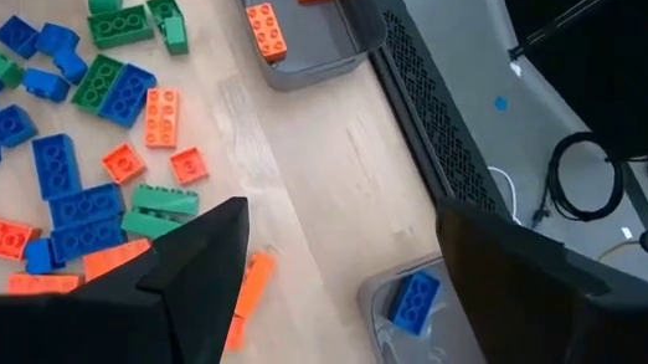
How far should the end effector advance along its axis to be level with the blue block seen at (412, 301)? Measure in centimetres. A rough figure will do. 24 centimetres
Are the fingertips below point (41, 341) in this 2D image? no
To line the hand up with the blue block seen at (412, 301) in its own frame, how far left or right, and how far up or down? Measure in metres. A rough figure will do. 0.10 metres right, 0.25 metres down
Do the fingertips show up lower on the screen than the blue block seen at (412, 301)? no
